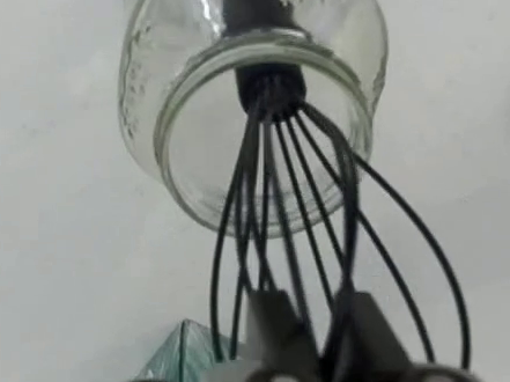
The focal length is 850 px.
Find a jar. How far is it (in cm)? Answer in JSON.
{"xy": [155, 52], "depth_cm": 25.5}
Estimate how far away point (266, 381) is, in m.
0.129
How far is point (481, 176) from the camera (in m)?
0.436
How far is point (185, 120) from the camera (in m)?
0.247
